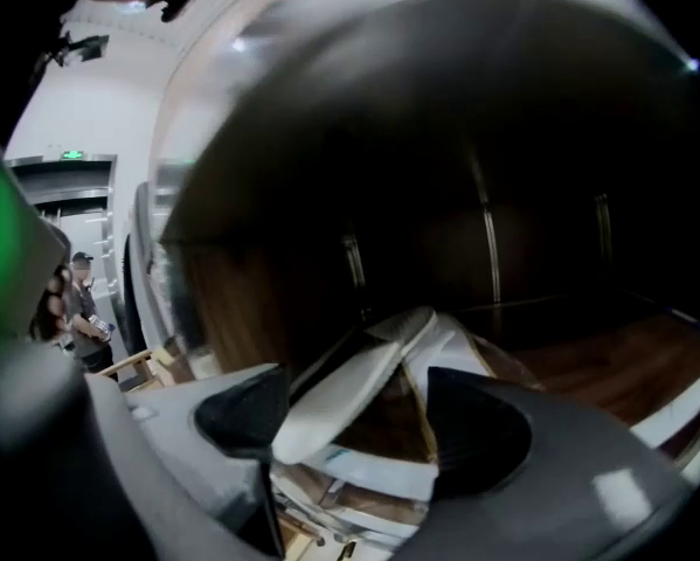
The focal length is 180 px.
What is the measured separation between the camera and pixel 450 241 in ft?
1.212

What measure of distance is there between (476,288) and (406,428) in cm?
35.9

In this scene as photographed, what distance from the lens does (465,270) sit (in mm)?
370

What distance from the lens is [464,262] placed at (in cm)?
36.7

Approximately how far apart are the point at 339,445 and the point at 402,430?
0.061 meters

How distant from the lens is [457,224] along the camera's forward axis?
0.355 m

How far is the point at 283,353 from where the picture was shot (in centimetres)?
25.8

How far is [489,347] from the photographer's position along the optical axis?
0.178 metres

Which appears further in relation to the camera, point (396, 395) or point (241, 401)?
point (396, 395)

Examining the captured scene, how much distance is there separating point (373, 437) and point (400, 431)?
0.026 metres

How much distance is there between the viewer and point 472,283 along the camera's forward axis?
1.205 ft

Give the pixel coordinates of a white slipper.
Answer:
(341,397)

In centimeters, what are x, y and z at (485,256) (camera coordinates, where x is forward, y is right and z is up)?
(34.4, 31.0, 5.6)

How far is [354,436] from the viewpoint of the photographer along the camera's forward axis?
0.458 ft

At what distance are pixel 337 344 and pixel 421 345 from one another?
0.191 meters

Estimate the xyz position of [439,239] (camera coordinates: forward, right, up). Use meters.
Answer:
(0.378, 0.208, 0.097)
